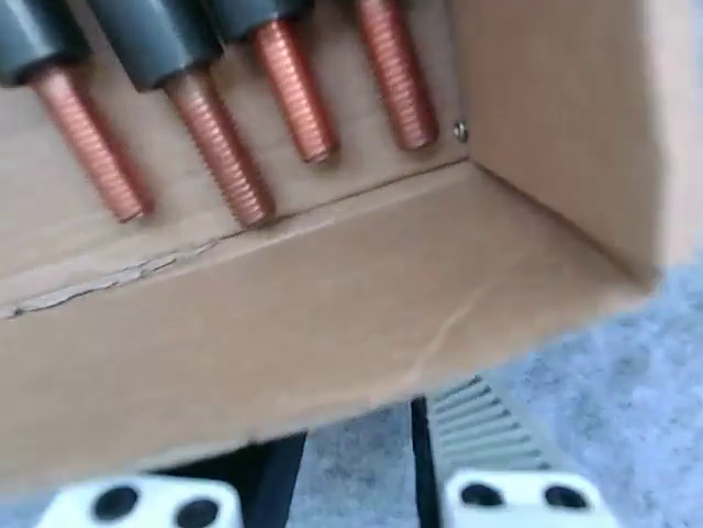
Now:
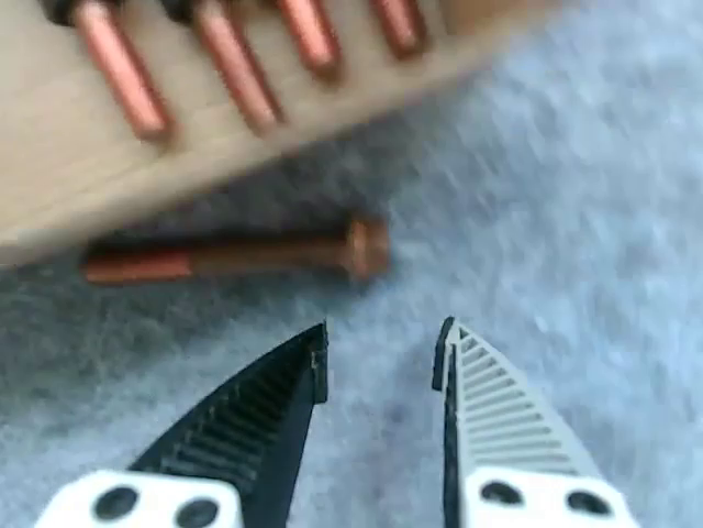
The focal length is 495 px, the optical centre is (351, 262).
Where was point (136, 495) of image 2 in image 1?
on the gripper
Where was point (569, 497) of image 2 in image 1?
on the gripper
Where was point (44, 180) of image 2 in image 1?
[18, 237]
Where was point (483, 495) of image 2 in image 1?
on the gripper
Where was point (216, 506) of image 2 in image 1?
on the gripper
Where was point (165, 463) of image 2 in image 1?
on the gripper
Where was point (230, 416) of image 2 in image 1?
on the gripper
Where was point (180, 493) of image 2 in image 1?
on the gripper
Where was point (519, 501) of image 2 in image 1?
on the gripper
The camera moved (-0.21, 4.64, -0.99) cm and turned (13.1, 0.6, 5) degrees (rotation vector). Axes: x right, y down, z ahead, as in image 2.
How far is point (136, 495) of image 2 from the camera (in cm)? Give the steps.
Match in image 1: it moves with the camera, so can't triangulate
Estimated depth ~ 7.1 cm
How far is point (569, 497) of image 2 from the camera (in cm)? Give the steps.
Match in image 1: it moves with the camera, so can't triangulate
Estimated depth ~ 7.2 cm
